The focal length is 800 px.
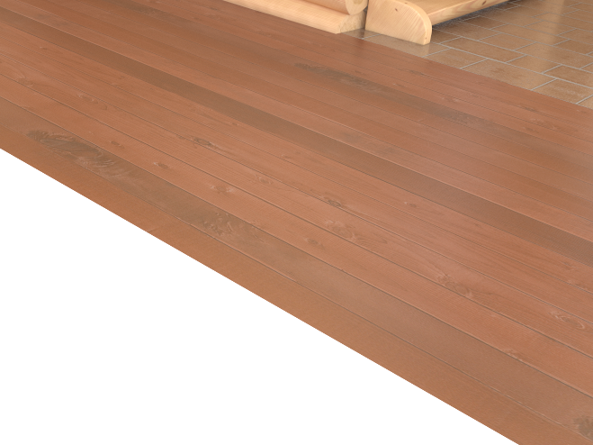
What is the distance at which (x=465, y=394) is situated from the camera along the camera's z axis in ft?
7.70

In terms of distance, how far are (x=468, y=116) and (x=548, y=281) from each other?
1.74m

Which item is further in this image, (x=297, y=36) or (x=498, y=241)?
(x=297, y=36)

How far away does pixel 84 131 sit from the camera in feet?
12.3

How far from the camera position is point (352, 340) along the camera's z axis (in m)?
2.52

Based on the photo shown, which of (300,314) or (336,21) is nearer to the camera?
(300,314)

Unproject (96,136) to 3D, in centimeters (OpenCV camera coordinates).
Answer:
(-94, -40, 372)

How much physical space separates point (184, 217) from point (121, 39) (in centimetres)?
246

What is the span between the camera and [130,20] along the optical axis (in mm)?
5585

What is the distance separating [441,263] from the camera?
3.00m

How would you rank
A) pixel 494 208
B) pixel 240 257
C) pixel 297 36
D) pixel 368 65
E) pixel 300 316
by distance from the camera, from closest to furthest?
pixel 300 316
pixel 240 257
pixel 494 208
pixel 368 65
pixel 297 36

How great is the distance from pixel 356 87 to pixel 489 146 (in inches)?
38.9

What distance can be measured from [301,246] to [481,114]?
78.3 inches

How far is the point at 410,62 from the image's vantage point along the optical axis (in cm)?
535

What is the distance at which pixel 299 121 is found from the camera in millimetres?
4165

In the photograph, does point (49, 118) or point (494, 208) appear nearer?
point (494, 208)

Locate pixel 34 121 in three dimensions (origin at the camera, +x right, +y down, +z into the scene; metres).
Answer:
(-1.26, -0.49, 3.80)

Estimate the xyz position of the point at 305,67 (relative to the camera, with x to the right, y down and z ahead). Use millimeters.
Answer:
(57, -984, 5017)

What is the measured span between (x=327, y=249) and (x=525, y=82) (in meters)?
2.79

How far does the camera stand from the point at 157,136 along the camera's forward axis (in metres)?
3.79

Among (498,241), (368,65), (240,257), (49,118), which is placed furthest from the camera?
(368,65)

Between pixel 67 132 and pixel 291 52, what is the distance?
199 cm

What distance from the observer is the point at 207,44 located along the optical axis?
524cm
